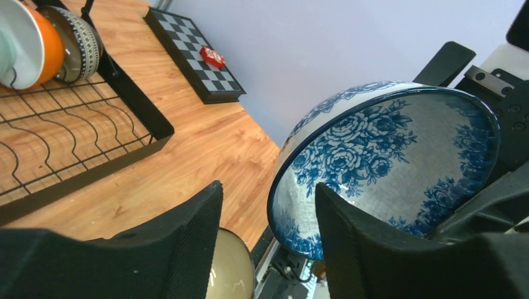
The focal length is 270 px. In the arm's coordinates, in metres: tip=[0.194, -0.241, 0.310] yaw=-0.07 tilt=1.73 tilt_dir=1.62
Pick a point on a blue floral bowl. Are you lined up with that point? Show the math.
Blue floral bowl: at (397, 140)
Spot straight below the gripper: (268, 185)
Offset right in the picture ≈ 0.058 m
Offset up in the picture ≈ 0.032 m
Picture right, in the arm's axes = (cos(yaw), sin(yaw)) = (cos(-0.07), sin(-0.07)) = (0.998, -0.070)
Picture up, in the arm's axes = (-sin(yaw), cos(yaw)) = (0.070, 0.998)
Move = offset right × picture right + offset up × picture up = 0.058 × (0.998, -0.070) + 0.032 × (0.070, 0.998) = (0.060, 0.028) m
Target = tip + move = (0.194, -0.241) + (0.060, 0.028) = (0.254, -0.213) m
Distance to move = √(0.060² + 0.028²) = 0.066 m
Lined up (within 0.02 m)? 0.066 ≥ 0.02, so no
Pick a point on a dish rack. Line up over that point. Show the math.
Dish rack: at (82, 128)
Spot straight below the gripper: (268, 185)
Offset right in the picture ≈ -0.154 m
Offset up in the picture ≈ 0.248 m
Picture right, in the arm's axes = (cos(yaw), sin(yaw)) = (cos(-0.07), sin(-0.07)) = (0.998, -0.070)
Picture up, in the arm's axes = (-sin(yaw), cos(yaw)) = (0.070, 0.998)
Move = offset right × picture right + offset up × picture up = -0.154 × (0.998, -0.070) + 0.248 × (0.070, 0.998) = (-0.136, 0.258) m
Target = tip + move = (0.194, -0.241) + (-0.136, 0.258) = (0.058, 0.017) m
Distance to move = √((-0.136)² + 0.258²) = 0.292 m
Already lined up (within 0.02 m)? 0.292 ≥ 0.02, so no
